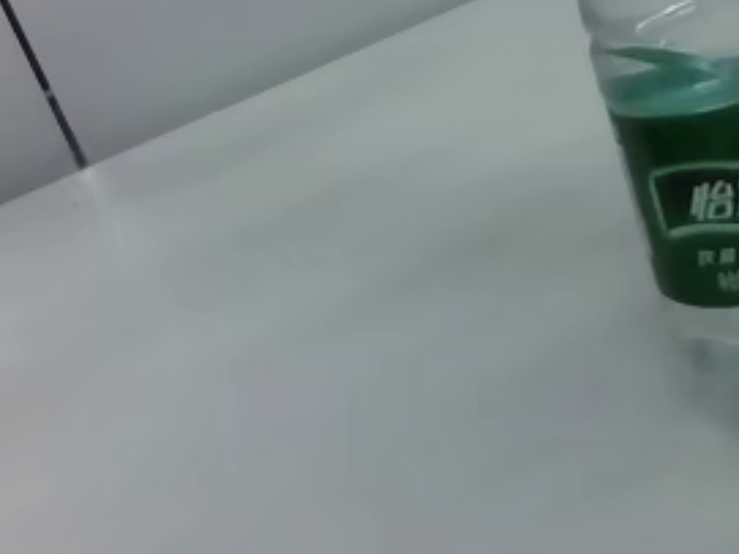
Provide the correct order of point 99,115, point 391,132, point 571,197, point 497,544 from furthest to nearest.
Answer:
point 99,115 > point 391,132 > point 571,197 > point 497,544

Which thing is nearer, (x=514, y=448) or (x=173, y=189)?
(x=514, y=448)

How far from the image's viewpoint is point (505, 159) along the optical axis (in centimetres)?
68.9

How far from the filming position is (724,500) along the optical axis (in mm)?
426

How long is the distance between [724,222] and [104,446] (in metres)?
0.259

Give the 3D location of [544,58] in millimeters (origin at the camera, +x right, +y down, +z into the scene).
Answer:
(83, -105, 786)

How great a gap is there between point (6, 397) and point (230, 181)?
6.79 inches

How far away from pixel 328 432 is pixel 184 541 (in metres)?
0.057

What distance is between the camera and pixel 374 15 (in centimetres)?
90.8

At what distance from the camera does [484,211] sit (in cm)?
64.8

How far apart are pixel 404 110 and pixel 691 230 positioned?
381 millimetres

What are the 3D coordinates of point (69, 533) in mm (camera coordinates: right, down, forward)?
(-92, 79, 541)

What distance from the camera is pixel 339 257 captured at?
2.165 ft

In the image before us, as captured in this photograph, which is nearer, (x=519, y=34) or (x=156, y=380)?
(x=156, y=380)

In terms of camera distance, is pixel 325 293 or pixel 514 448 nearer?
pixel 514 448

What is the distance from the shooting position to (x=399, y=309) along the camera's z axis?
0.598 metres

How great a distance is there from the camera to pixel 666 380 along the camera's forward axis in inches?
19.22

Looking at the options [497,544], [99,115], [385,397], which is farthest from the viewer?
[99,115]

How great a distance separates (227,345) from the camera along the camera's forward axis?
623 mm

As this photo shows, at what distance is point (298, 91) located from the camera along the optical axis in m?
0.872

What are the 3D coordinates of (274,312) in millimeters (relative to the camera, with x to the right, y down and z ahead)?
(-35, 13, 633)

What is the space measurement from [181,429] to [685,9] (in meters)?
0.257

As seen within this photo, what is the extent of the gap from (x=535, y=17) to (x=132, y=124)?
0.220 metres
